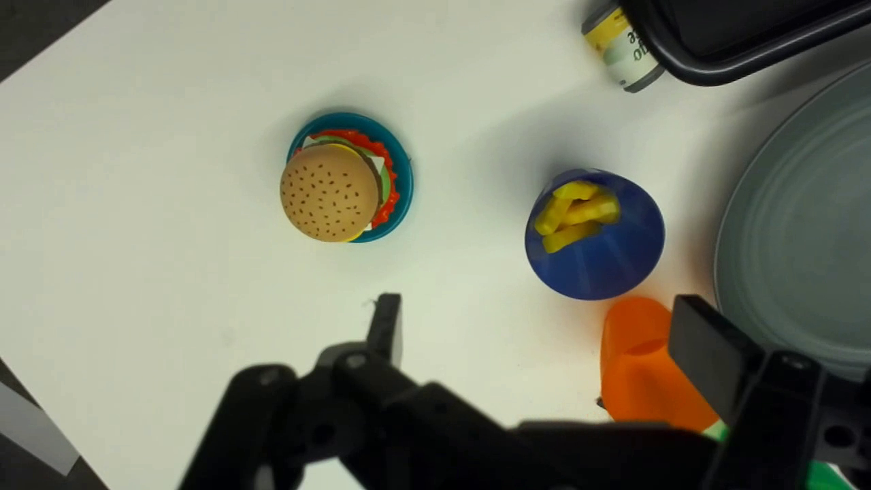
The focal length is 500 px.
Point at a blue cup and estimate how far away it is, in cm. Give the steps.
Position in the image: (605, 269)
Opposite edges: (530, 213), (658, 260)
Size in pixels = sqrt((658 - 530)^2 + (260 - 213)^2) = 136 px
True size ≈ 8.1 cm
Depth = focal length * true size / size in pixels = 500 * 8.1 / 136 = 29.8 cm
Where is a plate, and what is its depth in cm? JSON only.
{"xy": [810, 224], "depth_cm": 33.9}
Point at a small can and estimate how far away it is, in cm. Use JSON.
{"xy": [622, 58], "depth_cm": 30.2}
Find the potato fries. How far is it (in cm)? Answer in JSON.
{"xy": [590, 210], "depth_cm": 32.9}
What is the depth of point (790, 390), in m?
0.098
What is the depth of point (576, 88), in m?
0.335
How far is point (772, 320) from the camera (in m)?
0.355
